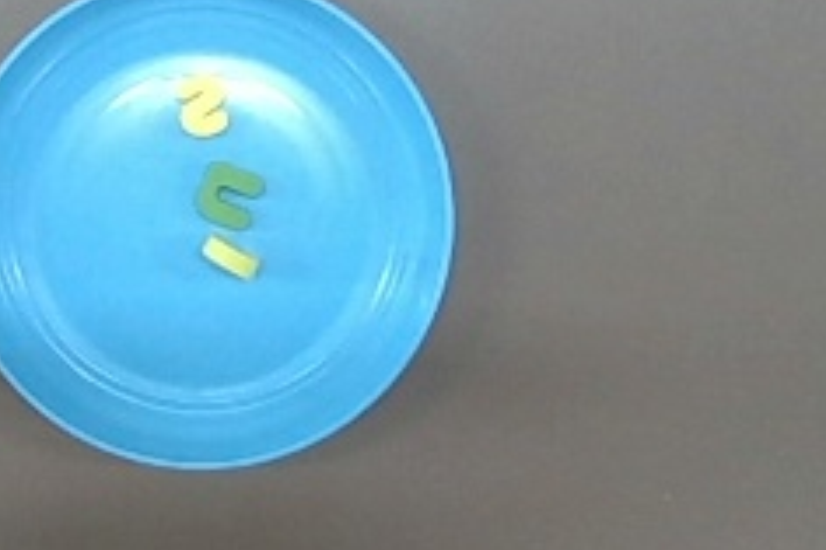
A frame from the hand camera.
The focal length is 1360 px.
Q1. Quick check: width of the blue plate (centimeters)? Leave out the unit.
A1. 19.6

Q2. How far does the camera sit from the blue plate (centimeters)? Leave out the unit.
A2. 54.6

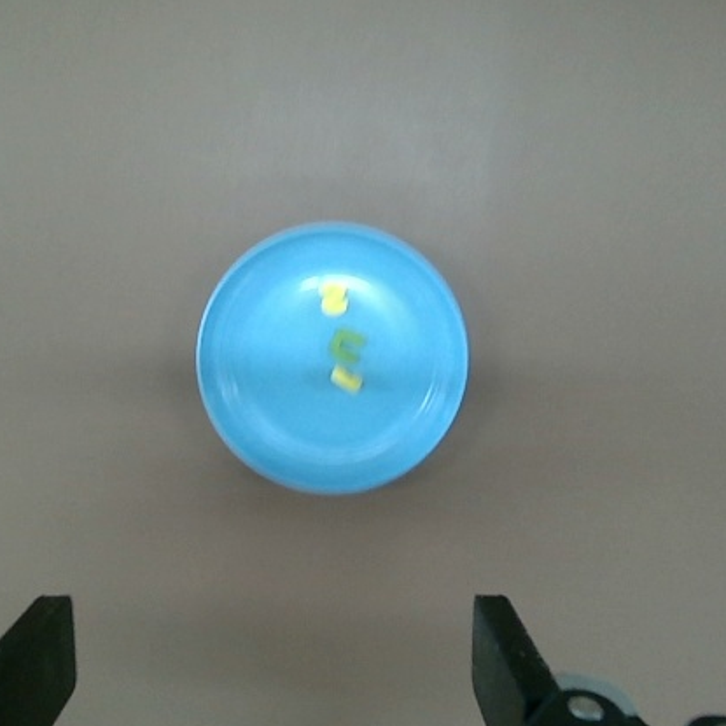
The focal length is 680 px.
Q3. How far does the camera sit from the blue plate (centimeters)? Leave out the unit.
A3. 50.5

